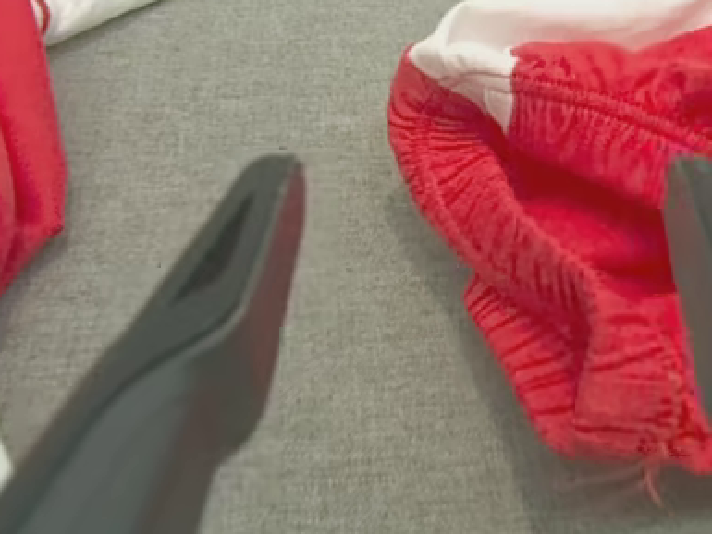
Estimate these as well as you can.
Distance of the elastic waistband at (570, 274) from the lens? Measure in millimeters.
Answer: 165 mm
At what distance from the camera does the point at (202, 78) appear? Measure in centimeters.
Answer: 27.3 cm
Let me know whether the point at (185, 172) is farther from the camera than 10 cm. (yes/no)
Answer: yes
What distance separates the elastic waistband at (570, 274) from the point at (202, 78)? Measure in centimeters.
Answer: 15.0 cm
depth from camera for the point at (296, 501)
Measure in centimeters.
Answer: 18.2 cm
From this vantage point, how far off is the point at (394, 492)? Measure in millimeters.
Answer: 181 mm
